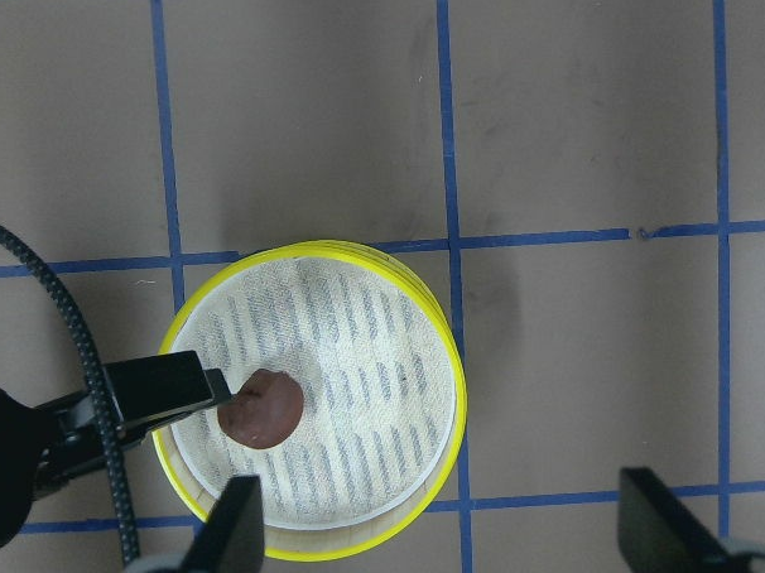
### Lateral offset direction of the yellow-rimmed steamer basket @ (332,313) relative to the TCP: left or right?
Left.

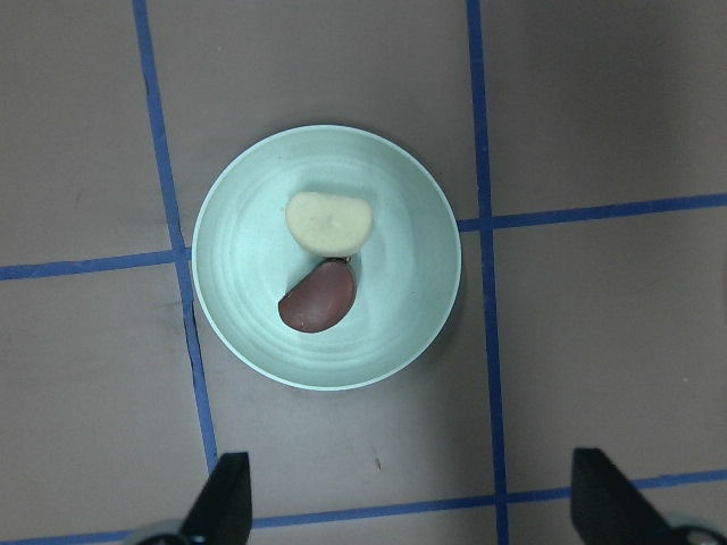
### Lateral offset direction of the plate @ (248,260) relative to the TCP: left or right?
Left.

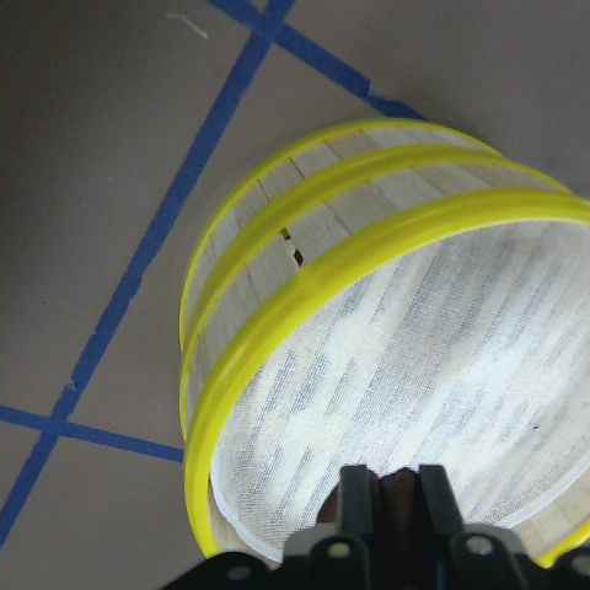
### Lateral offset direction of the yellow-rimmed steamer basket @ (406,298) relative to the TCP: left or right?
Right.

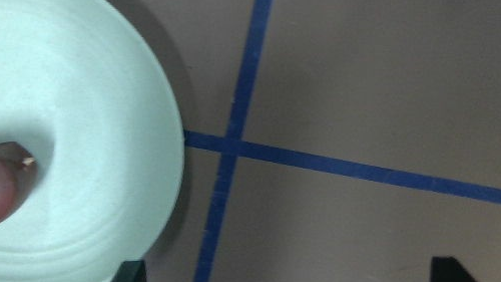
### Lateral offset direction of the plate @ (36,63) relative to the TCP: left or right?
Left.

